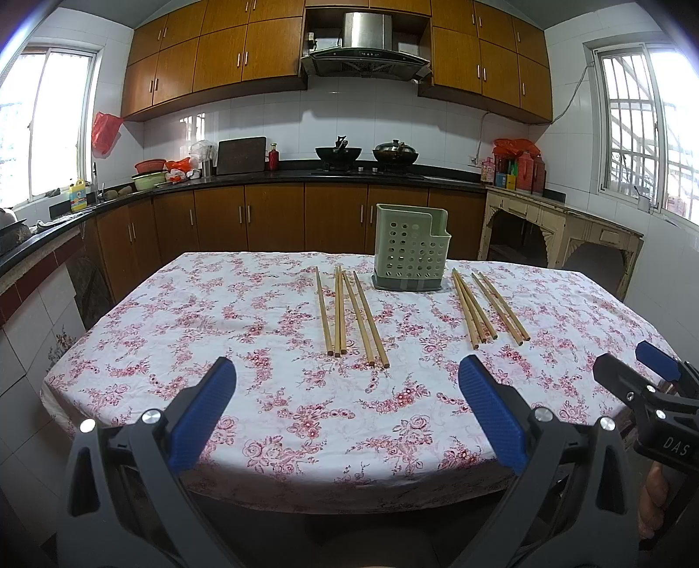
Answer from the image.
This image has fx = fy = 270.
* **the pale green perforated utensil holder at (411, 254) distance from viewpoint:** 449 millimetres
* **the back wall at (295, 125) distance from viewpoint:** 1826 millimetres
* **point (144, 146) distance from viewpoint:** 1763 millimetres
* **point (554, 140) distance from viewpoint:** 1475 millimetres
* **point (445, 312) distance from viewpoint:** 412 millimetres
